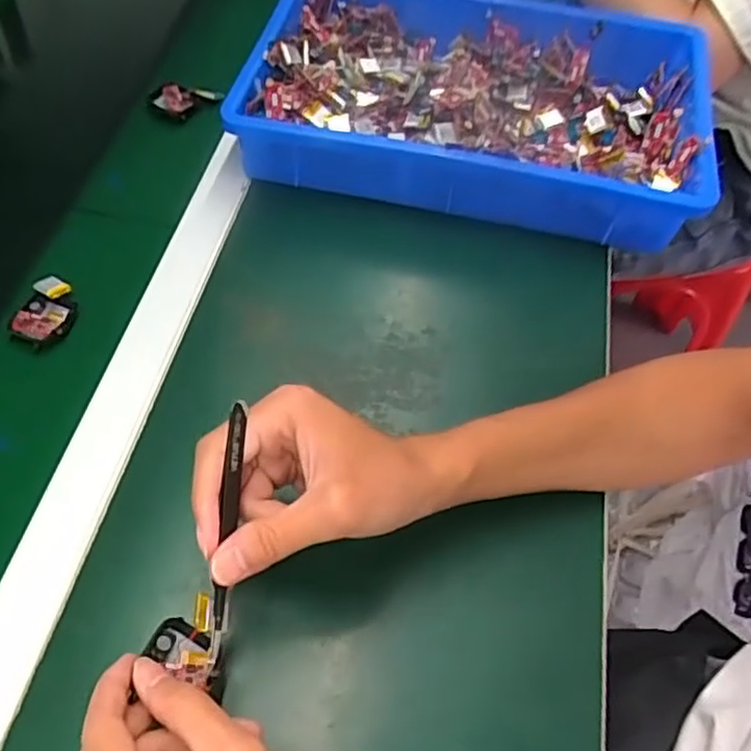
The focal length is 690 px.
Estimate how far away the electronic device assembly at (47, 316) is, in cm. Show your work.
Edge pixels: (66, 281), (26, 344)
Actual size across the view ≈ 5.4 cm
Size in the image = √((66 − 26)² + (344 − 281)²) = 75 px
Depth = focal length × actual size ÷ size in the image = 690 × 5.4 ÷ 75 = 49.7 cm
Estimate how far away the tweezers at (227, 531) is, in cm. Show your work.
Edge pixels: (237, 401), (215, 664)
Actual size across the view ≈ 12.6 cm
Size in the image = √((237 − 215)² + (664 − 401)²) = 264 px
Depth = focal length × actual size ÷ size in the image = 690 × 12.6 ÷ 264 = 32.9 cm
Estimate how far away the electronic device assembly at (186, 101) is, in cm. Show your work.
Edge pixels: (153, 91), (217, 105)
Actual size across the view ≈ 6.1 cm
Size in the image = √((217 − 153)² + (105 − 91)²) = 66 px
Depth = focal length × actual size ÷ size in the image = 690 × 6.1 ÷ 66 = 63.8 cm
